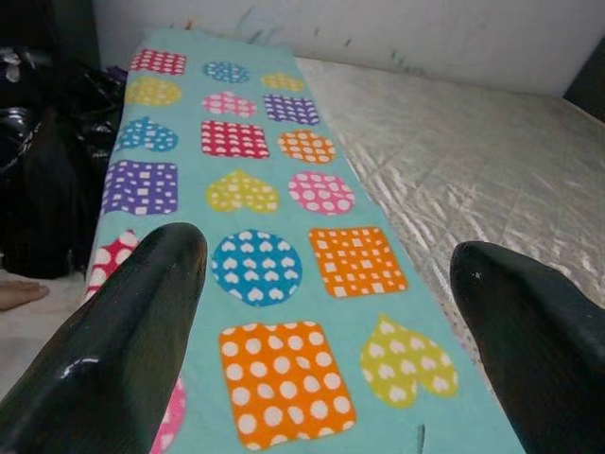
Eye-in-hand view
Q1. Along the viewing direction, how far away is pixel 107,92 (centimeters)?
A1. 82.6 centimeters

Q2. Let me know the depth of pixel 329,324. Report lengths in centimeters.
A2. 49.5 centimeters

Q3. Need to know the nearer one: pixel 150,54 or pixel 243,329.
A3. pixel 243,329

